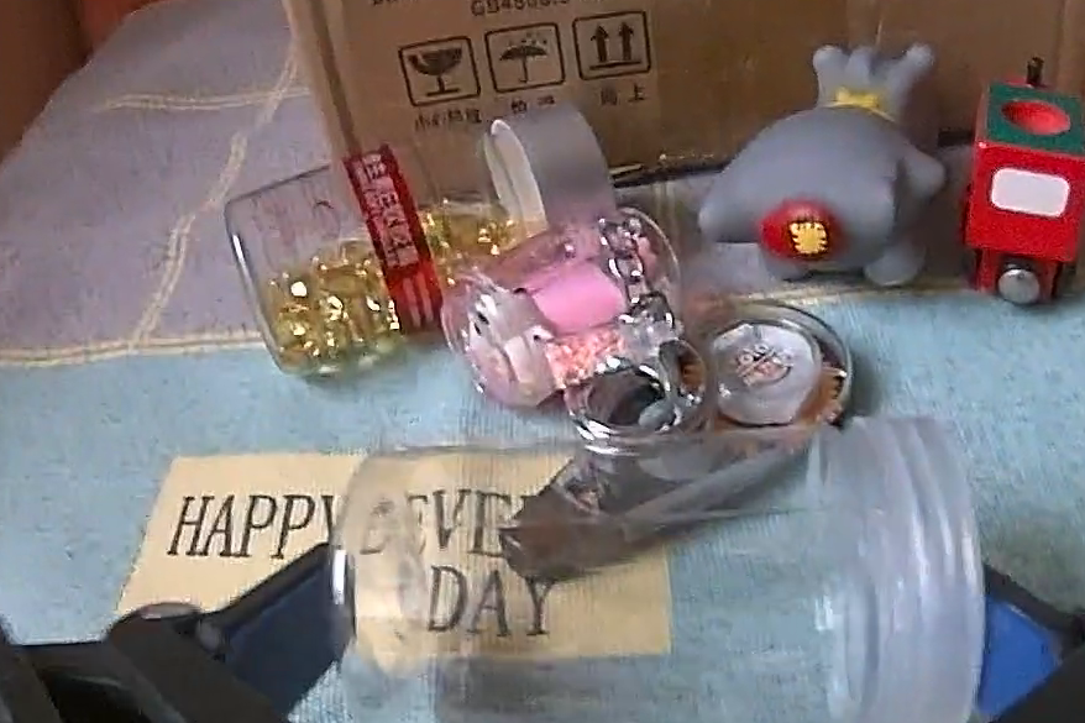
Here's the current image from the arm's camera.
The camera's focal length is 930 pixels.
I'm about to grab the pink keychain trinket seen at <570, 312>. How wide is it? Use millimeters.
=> 53 mm.
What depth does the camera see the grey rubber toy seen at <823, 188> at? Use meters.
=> 0.205 m.
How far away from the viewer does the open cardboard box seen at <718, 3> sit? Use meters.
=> 0.242 m.
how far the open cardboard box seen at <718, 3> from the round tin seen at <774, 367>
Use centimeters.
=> 10.7 cm.
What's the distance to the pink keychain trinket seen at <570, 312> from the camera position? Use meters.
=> 0.200 m.
